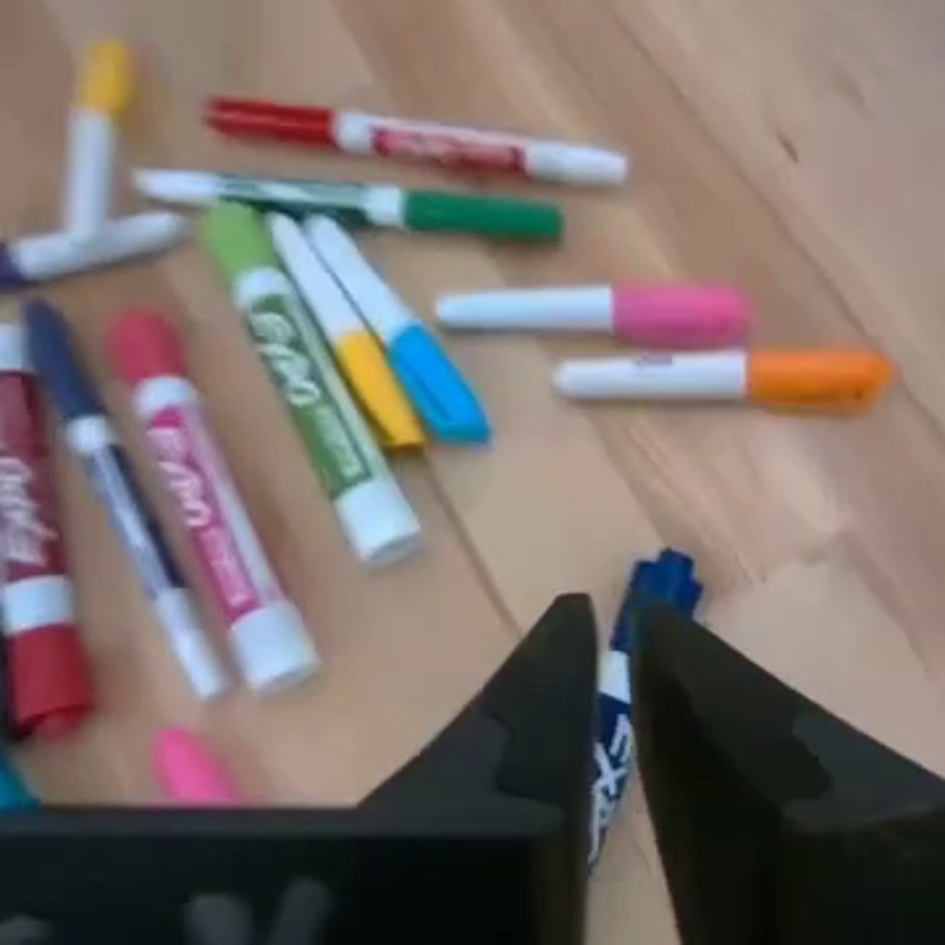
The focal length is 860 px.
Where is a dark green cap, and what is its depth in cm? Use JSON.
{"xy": [439, 211], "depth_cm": 24.9}
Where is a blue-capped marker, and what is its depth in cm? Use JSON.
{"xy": [439, 395], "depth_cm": 23.0}
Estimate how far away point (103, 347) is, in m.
0.260
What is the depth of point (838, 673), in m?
0.210
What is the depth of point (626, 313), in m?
0.233
